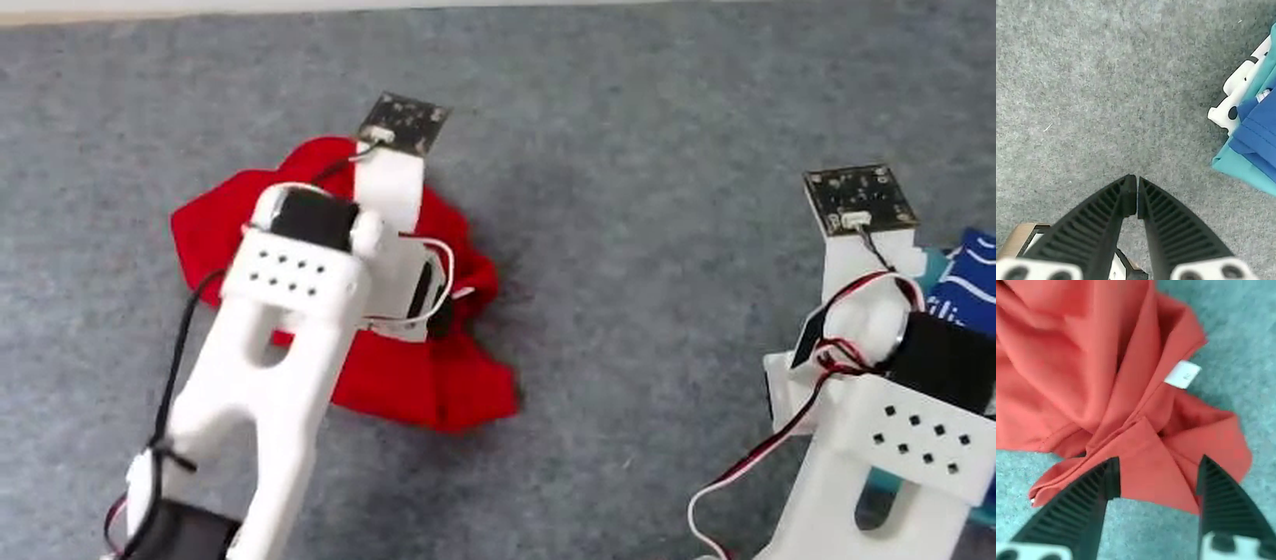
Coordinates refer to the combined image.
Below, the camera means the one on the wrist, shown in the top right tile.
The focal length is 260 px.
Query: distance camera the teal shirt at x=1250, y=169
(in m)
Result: 0.204 m from the camera.
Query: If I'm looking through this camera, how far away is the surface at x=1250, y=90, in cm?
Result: Roughly 20.0 cm from the viewpoint.
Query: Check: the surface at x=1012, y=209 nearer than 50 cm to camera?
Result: yes
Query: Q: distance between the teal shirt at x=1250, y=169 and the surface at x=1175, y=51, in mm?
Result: Looks like 117 mm.
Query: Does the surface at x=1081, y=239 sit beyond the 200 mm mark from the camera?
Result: no
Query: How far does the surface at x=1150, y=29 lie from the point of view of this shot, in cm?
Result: Somewhere near 22.0 cm.
